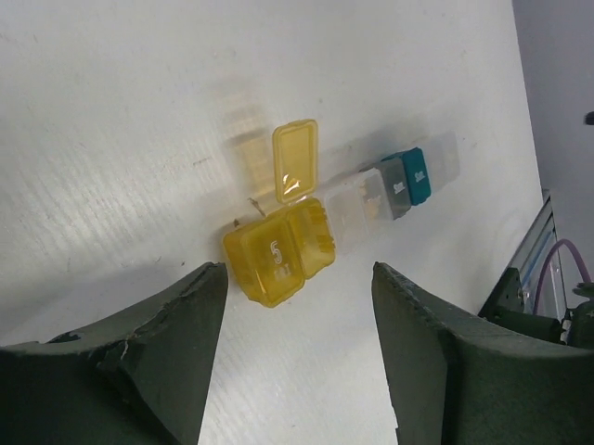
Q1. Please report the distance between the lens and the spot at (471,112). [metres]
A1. Around 0.384 metres.

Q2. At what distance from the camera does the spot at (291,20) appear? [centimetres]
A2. Around 21.7 centimetres.

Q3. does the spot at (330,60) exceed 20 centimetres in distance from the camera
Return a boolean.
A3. True

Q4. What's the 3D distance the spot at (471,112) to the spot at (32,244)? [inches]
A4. Around 15.7 inches.

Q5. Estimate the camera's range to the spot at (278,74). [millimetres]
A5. Around 211 millimetres.

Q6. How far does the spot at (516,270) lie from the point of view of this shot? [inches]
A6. Around 18.3 inches.

